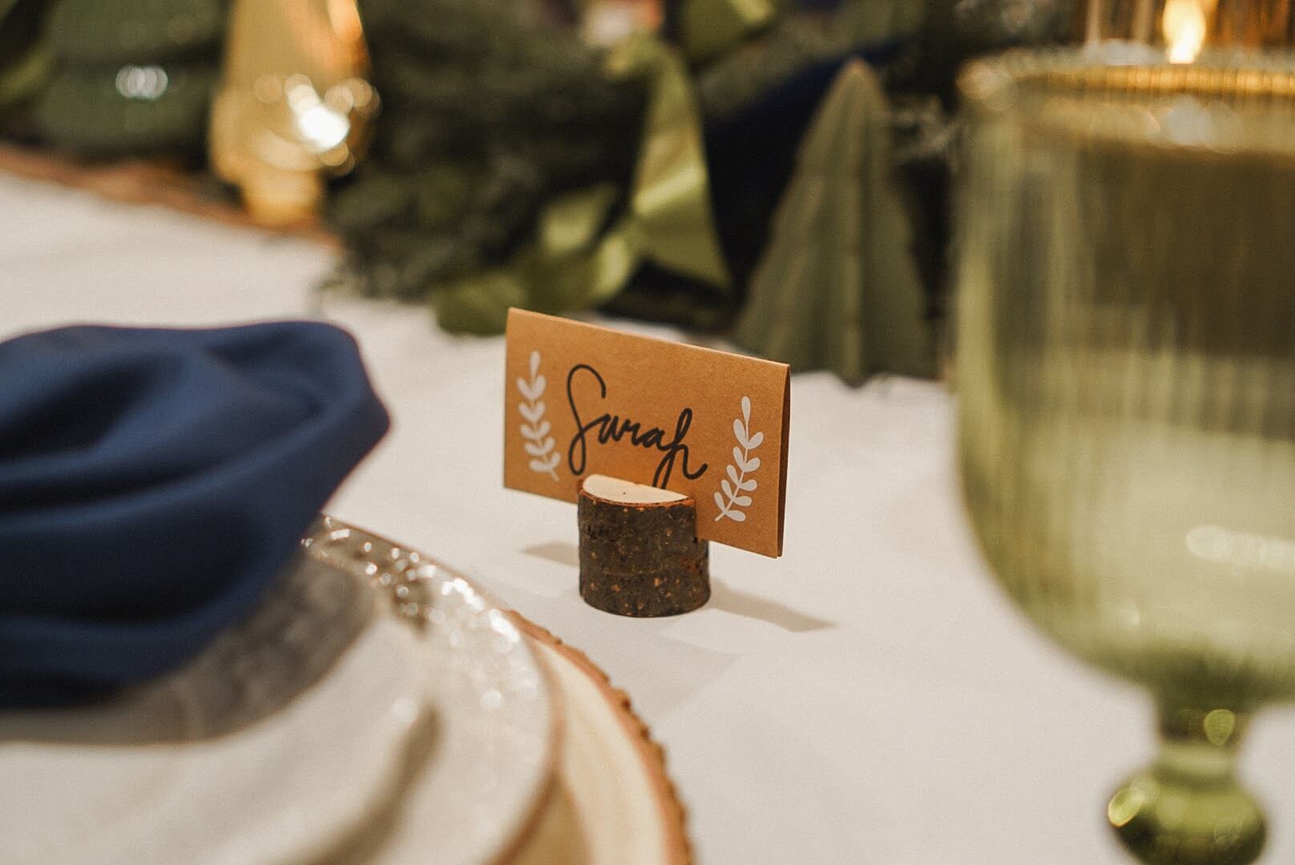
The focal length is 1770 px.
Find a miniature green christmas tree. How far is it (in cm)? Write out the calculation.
Location: (842, 251)
Endpoints: (837, 373), (849, 62)
Span in the image = sqrt((849 - 837)**2 + (373 - 62)**2) = 311 px
True span ~ 14.5 cm
Distance = focal length * true span / span in the image = 1770 * 14.5 / 311 = 82.5 cm
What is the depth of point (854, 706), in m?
0.552
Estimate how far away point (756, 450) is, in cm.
56.1
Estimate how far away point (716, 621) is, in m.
0.592
